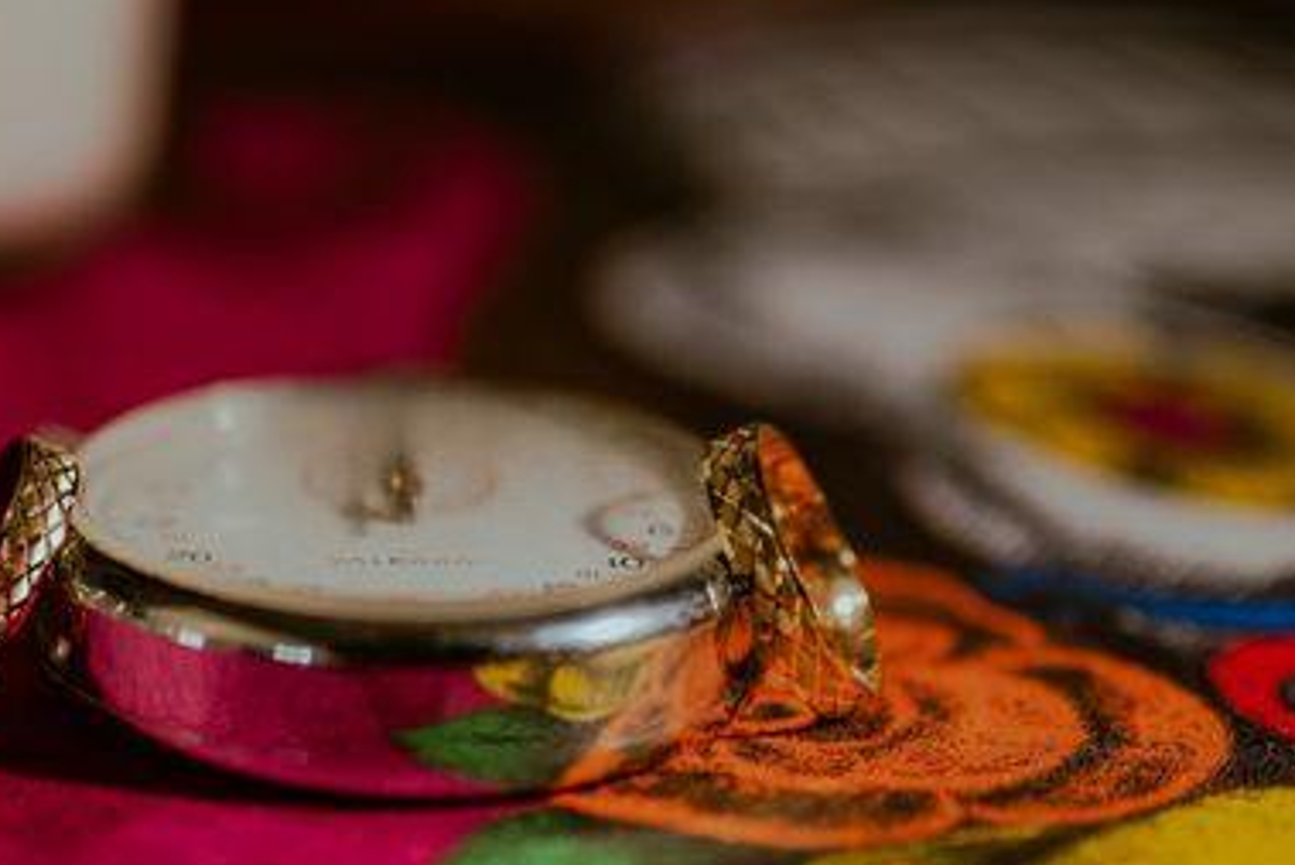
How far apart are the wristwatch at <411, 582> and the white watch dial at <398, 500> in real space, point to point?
roughly 0.011 meters
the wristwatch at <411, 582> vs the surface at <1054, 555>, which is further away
The surface at <1054, 555>, I'd say.
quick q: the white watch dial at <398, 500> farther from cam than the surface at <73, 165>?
No
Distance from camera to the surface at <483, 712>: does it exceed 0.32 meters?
No
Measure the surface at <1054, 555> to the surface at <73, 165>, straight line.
I'd say 0.088 meters.
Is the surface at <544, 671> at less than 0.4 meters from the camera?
Yes
